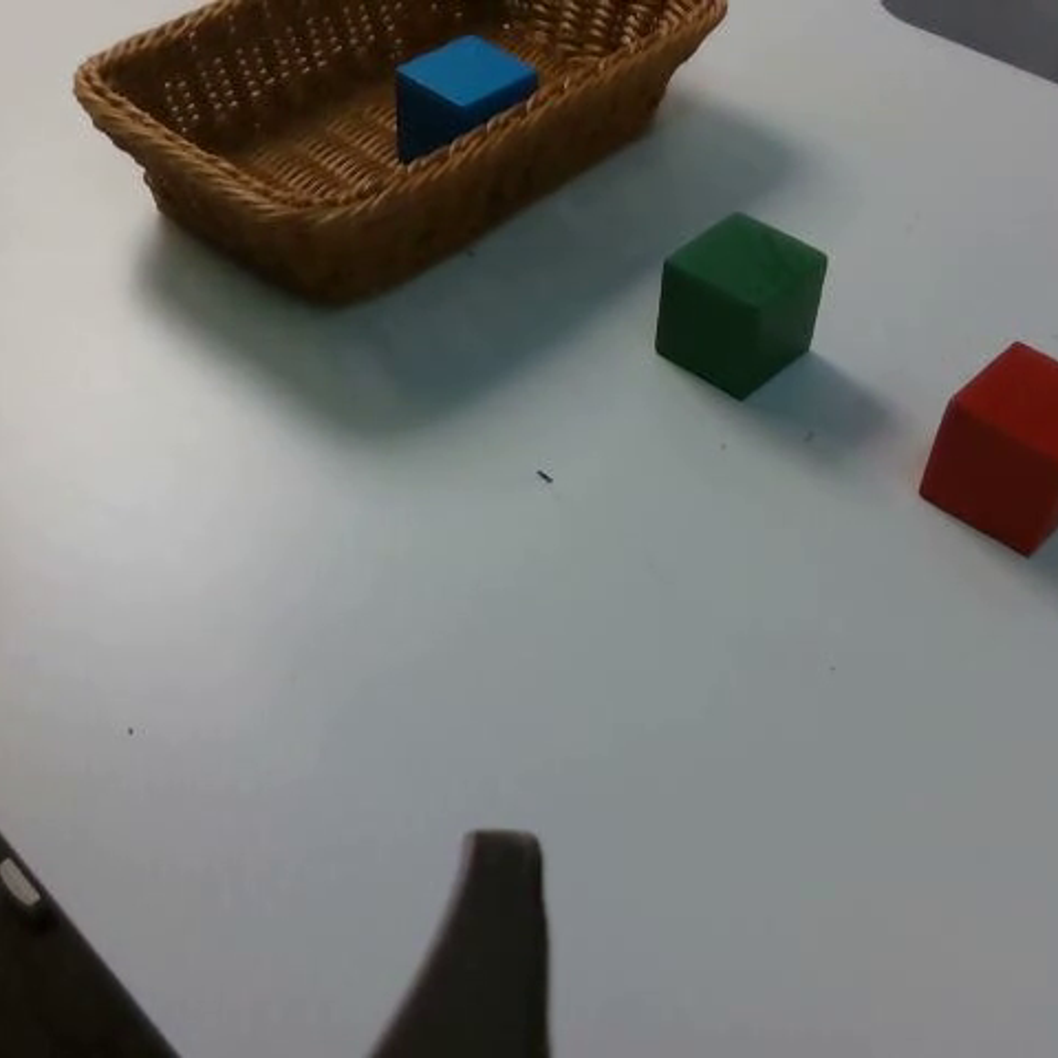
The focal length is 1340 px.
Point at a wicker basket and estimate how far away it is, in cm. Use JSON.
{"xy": [250, 104], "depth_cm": 71.1}
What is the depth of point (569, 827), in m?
0.45
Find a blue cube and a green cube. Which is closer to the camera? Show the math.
Blue cube: at (450, 89), depth ≈ 63.5 cm
Green cube: at (739, 307), depth ≈ 55.0 cm
Compare the depths: 55.0 < 63.5
Answer: green cube
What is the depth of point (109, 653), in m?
0.50
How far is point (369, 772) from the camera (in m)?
0.46
